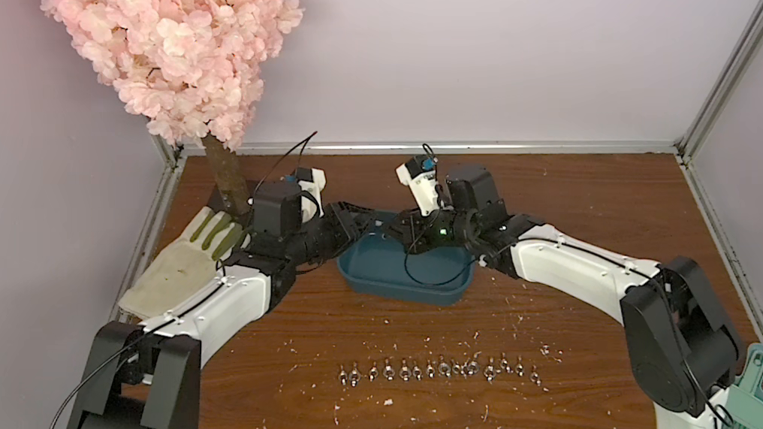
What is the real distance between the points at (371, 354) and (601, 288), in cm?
47.2
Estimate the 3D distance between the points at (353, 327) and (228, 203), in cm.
35.6
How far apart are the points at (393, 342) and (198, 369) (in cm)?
49.3
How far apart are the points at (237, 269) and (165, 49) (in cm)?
27.2
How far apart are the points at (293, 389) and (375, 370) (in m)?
0.138
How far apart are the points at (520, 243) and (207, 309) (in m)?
0.372
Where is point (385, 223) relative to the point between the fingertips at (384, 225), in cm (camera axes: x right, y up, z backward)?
0.1, 0.4, 1.0
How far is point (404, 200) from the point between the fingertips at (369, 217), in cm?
8.1
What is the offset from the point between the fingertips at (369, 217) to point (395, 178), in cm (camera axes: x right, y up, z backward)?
4.2, 6.3, 4.2
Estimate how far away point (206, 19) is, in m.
0.640
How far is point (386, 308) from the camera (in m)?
0.981
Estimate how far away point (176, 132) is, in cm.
86.1
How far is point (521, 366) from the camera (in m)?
0.905
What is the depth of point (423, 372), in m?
0.899
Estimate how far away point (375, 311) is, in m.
0.978
